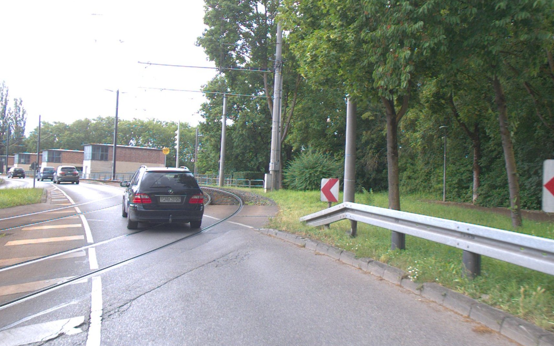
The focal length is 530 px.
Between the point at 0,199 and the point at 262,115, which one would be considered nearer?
the point at 0,199

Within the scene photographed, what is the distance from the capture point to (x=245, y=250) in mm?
9682

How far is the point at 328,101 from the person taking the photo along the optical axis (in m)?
37.9

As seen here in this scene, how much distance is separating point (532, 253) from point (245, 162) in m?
50.5

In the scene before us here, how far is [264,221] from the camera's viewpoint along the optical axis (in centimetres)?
1431

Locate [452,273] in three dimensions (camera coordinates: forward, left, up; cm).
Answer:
(635, -210, -115)

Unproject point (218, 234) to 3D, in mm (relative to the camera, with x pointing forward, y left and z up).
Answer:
(11670, 1311, -1311)

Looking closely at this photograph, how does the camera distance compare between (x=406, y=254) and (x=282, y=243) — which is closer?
(x=406, y=254)

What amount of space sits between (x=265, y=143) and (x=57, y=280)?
4718 centimetres

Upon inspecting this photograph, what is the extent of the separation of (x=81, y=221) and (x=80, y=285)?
7691 millimetres

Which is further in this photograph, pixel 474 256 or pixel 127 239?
pixel 127 239

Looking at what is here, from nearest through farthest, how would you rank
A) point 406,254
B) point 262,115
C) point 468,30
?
1. point 406,254
2. point 468,30
3. point 262,115

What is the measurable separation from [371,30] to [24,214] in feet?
37.2

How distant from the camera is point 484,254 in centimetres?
605

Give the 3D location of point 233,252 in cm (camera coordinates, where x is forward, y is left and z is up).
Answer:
(940, 77, -135)

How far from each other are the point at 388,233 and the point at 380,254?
1.94 m

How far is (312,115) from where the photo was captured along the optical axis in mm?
36044

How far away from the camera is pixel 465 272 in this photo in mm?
6179

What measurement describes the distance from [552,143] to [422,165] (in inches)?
474

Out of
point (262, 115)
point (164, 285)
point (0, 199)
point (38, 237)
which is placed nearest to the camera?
point (164, 285)

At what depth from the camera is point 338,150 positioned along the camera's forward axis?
40.8 metres

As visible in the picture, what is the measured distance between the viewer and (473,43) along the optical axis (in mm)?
9929

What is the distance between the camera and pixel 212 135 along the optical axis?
5085cm
